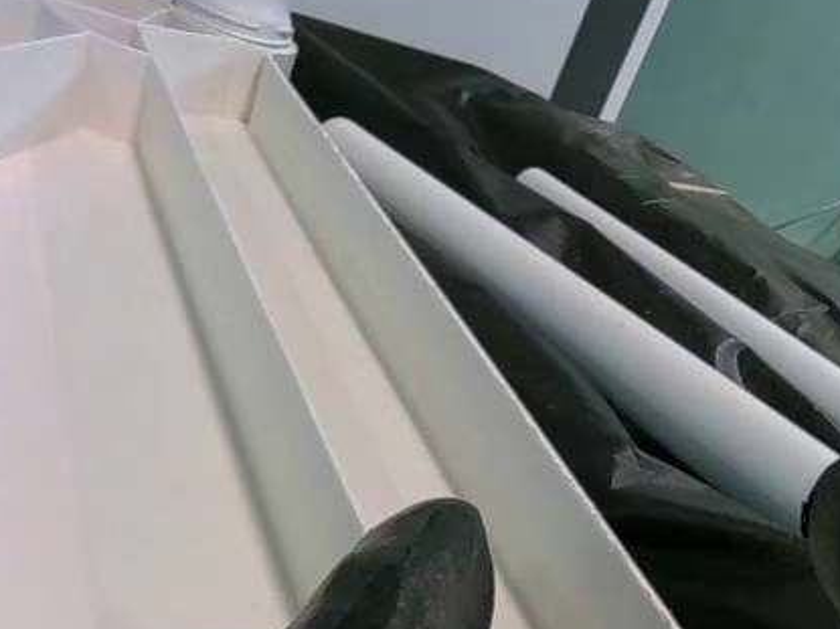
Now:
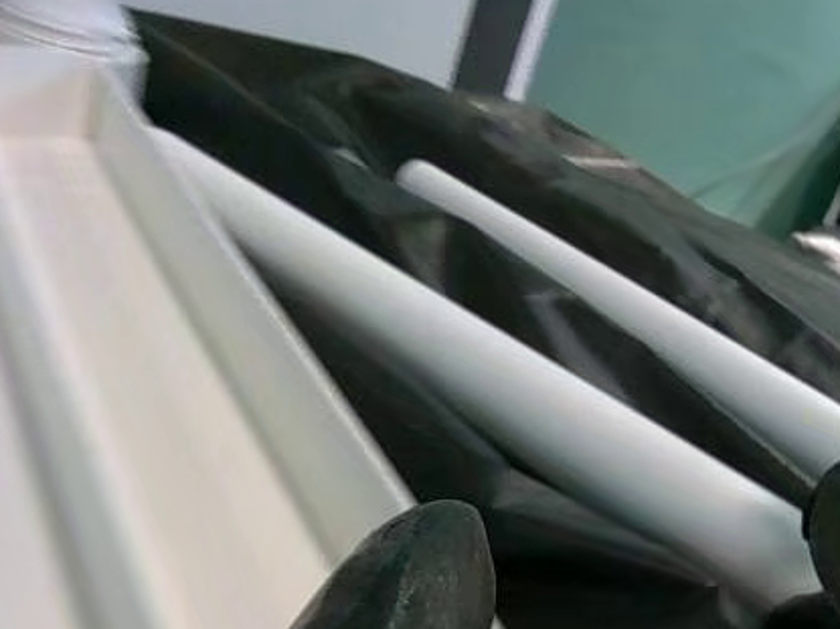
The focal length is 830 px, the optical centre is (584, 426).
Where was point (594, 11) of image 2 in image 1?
[689, 45]
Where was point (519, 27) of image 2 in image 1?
[616, 55]
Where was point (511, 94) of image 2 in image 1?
[602, 118]
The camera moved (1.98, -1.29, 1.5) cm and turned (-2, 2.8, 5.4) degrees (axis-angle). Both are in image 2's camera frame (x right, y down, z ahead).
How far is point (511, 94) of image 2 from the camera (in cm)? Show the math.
In image 1: (602, 118)
Lens distortion: small
Corrected for the turn = (602, 118) rotated by (2, -2.8, -5.4) degrees = (531, 86)
Shift in x = 531 - 511 = 20 px
Pixels from centre = 531 - 584 = -53 px
Depth = (focal length × move right - pixels from centre × move ahead) / shift = (830 × 1.98 - (-53) × 1.5) / 20 = (1643.4 - (-79.5)) / 20 = 1722.9 / 20 = 86.1 cm
